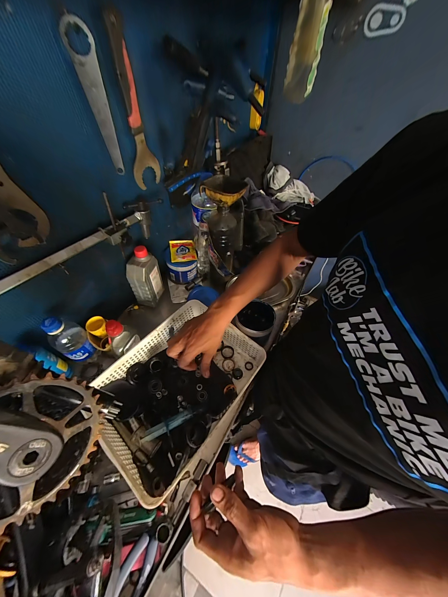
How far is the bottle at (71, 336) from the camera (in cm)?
45.7
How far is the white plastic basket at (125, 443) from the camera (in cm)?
44.8
